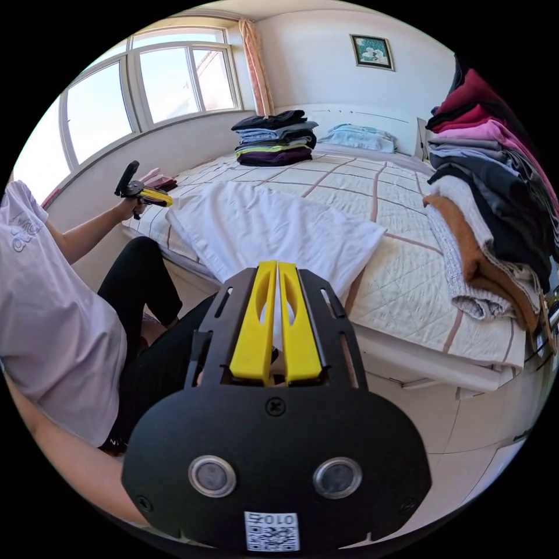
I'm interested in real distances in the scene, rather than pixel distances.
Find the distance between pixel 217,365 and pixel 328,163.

~85.0 cm

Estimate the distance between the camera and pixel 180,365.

~19.8 cm

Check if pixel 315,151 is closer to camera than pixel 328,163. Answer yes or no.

no

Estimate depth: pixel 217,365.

~6.0 cm

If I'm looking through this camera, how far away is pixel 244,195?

~37.2 cm

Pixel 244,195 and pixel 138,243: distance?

~39.9 cm

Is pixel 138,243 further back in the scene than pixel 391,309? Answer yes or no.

yes

